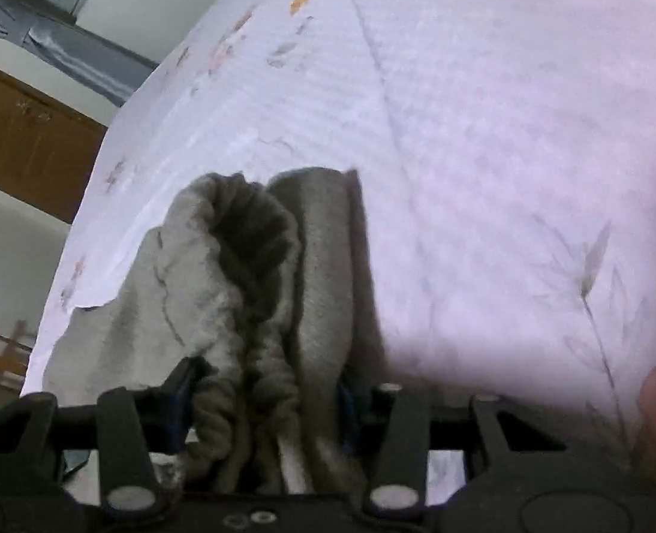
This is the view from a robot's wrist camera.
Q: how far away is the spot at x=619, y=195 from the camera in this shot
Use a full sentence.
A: The spot at x=619, y=195 lies at roughly 102 mm from the camera.
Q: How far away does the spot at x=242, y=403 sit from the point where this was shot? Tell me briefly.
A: The scene depth at the spot at x=242, y=403 is 118 mm.
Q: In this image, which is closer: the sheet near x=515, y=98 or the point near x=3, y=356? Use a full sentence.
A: In the comparison between the sheet near x=515, y=98 and the point near x=3, y=356, the closer to the camera is the sheet.
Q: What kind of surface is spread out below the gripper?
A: It is a pale, whitish sheet with a faint plant and flower pattern.
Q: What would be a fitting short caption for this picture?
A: Gripper holding grey fabric
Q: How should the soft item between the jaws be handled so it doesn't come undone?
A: Grip it gently, keeping the folds together
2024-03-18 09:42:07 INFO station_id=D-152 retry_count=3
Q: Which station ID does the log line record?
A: The log line records station ID D-152.
